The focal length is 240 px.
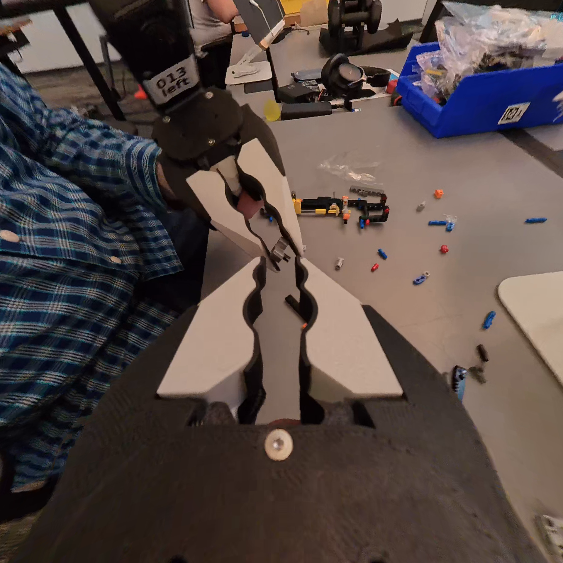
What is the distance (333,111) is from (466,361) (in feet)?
2.19

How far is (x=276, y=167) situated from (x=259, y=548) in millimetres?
200

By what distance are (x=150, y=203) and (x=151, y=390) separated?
0.983ft

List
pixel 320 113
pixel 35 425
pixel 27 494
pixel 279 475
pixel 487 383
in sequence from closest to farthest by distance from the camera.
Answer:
pixel 279 475 → pixel 487 383 → pixel 35 425 → pixel 27 494 → pixel 320 113

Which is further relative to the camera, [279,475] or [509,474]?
[509,474]

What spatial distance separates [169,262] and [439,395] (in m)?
0.41

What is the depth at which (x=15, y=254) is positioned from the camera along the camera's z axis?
0.594ft

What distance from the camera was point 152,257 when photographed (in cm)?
37.6

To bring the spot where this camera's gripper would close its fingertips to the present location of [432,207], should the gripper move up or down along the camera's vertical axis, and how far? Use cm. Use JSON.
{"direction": "up", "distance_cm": 10.0}

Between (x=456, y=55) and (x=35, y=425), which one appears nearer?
(x=35, y=425)

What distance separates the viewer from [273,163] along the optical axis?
0.616ft

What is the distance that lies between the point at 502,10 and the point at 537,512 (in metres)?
0.71

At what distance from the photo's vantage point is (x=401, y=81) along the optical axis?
21.13 inches

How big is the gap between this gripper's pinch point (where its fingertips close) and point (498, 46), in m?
0.56

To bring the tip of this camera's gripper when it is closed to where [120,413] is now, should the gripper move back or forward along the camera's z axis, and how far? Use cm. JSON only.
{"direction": "back", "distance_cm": 9.4}

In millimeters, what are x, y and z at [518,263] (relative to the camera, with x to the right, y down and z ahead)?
(296, -23, 295)

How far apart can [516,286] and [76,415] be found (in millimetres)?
517

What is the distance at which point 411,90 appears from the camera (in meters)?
0.51

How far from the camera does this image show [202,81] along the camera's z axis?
1.75 meters

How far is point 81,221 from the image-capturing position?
231mm

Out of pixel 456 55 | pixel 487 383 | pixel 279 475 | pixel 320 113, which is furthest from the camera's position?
pixel 320 113

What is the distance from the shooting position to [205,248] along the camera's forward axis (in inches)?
17.96

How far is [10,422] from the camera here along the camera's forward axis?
191 mm

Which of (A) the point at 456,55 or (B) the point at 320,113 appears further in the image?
(B) the point at 320,113

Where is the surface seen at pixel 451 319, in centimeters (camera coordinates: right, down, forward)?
(18.7, 4.2, 26.1)

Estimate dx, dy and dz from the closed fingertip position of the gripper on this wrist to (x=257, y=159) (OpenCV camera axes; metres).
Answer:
(-0.020, -0.083, 0.036)

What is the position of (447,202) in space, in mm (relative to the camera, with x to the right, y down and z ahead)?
(260, -124, 370)
